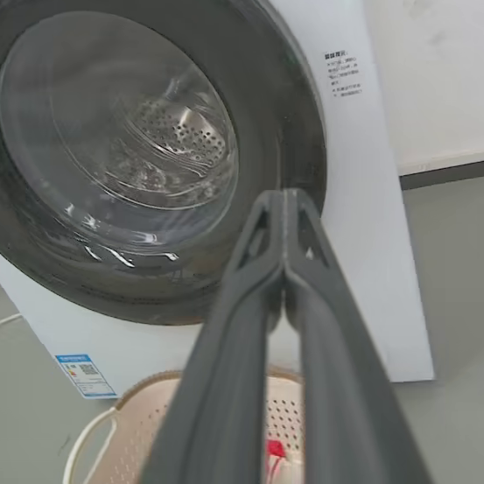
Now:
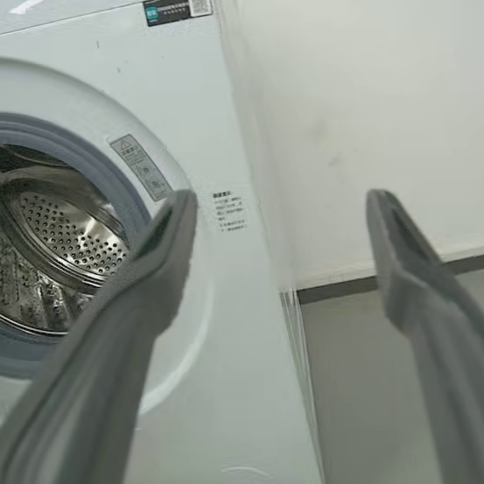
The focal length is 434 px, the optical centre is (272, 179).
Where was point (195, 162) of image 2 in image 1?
[304, 19]
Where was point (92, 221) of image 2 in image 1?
[187, 111]
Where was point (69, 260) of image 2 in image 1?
[168, 148]
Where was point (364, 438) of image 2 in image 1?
[469, 319]
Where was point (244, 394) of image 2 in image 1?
[355, 268]
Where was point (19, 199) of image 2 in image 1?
[116, 92]
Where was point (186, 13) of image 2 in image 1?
out of view
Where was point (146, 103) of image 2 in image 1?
out of view
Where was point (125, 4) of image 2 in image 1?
out of view
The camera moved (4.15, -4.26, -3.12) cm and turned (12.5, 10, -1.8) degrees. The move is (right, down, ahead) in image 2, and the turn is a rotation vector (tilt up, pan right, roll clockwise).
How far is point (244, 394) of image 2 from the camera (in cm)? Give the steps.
Match in image 1: (355, 268)
Lens distortion: small
Corrected for the turn = (355, 268) rotated by (-12.5, -10, 1.8) degrees = (277, 372)
Shift in x = 277 - 244 = 33 px
Pixels from centre = 277 - 272 = 5 px
Depth = (focal length * move right - pixels from centre * move ahead) / shift = (434 * 4.15 - 5 * (-3.12)) / 33 = (1801.1 - (-15.6)) / 33 = 1816.7 / 33 = 55.1 cm
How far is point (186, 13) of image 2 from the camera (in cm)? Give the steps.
Match in image 1: out of view, so can't triangulate
Depth by eye: about 42.8 cm
